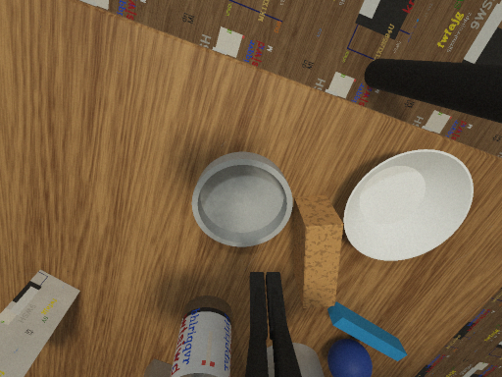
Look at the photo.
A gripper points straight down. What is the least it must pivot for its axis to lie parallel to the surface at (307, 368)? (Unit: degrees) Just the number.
3

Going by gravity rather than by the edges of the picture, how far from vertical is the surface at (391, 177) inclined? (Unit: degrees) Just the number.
90

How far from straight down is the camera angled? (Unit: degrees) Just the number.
26

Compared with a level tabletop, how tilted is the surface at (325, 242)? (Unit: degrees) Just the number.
0

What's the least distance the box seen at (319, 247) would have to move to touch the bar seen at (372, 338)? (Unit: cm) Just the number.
5.3

